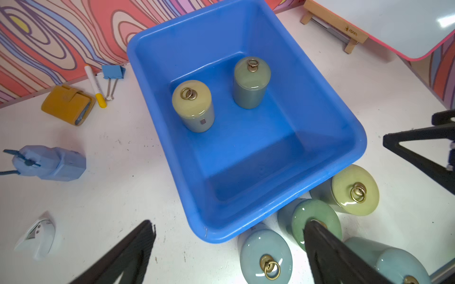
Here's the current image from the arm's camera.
Q1. gripper to the yellow-lidded canister @ (192, 96) move?? left right up down fwd back
In m, please.
A1. 0.070 metres to the left, 0.019 metres up, 0.247 metres forward

Q2. In camera terms, does the TCP go up or down to point at the green canister @ (252, 71)?
A2. Up

Q3. Robot, how far forward along the approach axis is the green canister @ (252, 71) from your fingertips? In m, please.
A3. 0.293 metres

Q4. how much further does the gripper need to advance to be level with the blue basket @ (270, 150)
In m, please.
A4. 0.265 metres

Q5. Does the blue basket lie on the left-hand or right-hand side of the gripper?
A5. Right

